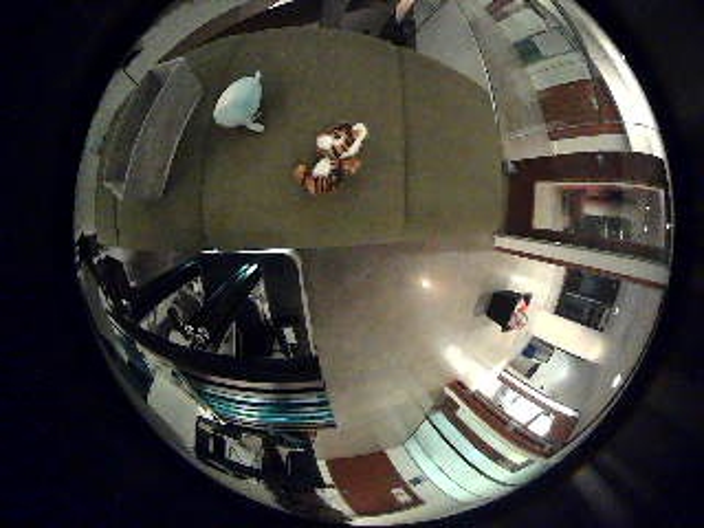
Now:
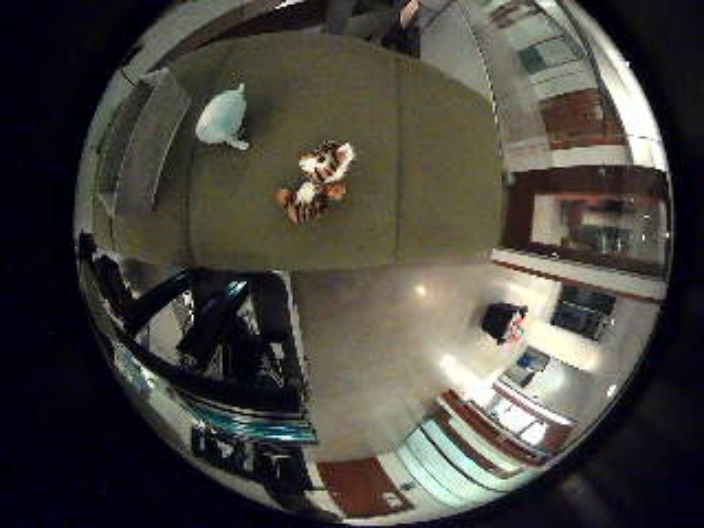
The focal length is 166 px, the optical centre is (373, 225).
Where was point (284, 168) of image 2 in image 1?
[299, 148]
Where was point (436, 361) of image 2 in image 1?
[443, 350]
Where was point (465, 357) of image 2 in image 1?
[471, 346]
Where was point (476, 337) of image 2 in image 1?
[481, 325]
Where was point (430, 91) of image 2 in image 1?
[431, 80]
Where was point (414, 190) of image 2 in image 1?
[421, 169]
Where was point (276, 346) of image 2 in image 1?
[287, 330]
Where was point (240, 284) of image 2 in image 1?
[252, 267]
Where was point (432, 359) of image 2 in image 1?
[439, 348]
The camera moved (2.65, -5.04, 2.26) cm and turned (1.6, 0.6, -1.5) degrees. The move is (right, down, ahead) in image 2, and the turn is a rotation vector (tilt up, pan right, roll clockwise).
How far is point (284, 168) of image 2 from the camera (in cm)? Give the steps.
Same point in image 1: (299, 148)
Lens distortion: too large to triangulate
Estimated depth ~ 34.2 cm
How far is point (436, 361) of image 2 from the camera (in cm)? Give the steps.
Same point in image 1: (443, 350)
Lens distortion: too large to triangulate
Estimated depth ~ 126.6 cm
